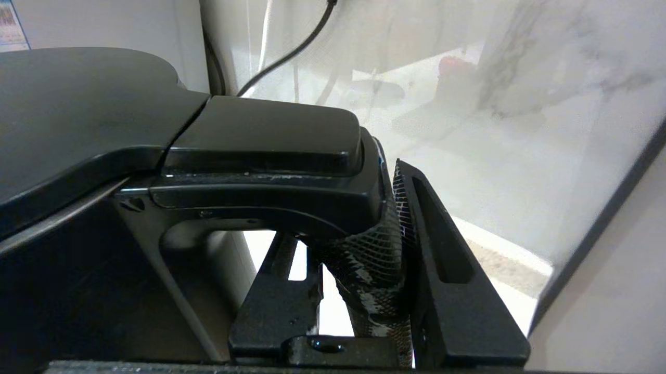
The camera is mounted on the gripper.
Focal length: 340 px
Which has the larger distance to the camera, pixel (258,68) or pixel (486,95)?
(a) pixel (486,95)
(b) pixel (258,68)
(b) pixel (258,68)

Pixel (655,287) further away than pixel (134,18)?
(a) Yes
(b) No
(b) No

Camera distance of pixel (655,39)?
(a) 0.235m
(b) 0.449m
(a) 0.235m

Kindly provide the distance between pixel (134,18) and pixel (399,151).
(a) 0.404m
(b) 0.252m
(a) 0.404m

